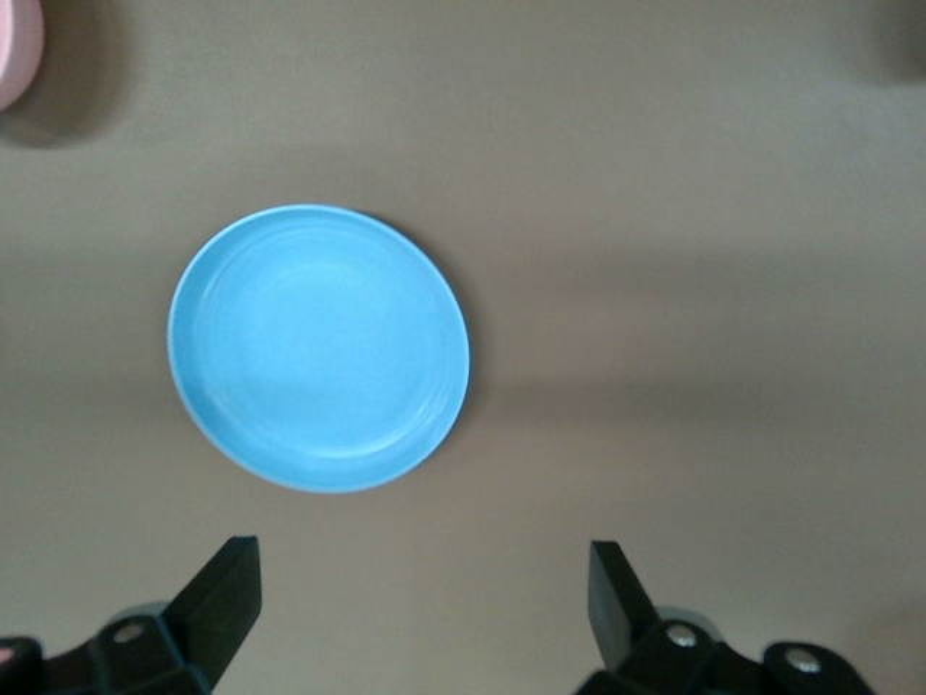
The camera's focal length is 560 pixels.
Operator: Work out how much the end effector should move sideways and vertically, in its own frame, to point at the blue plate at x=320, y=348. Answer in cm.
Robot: Move 8.7 cm to the left and 3.5 cm up.
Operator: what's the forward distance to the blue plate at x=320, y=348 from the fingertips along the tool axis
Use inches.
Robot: 8.9 in ahead.
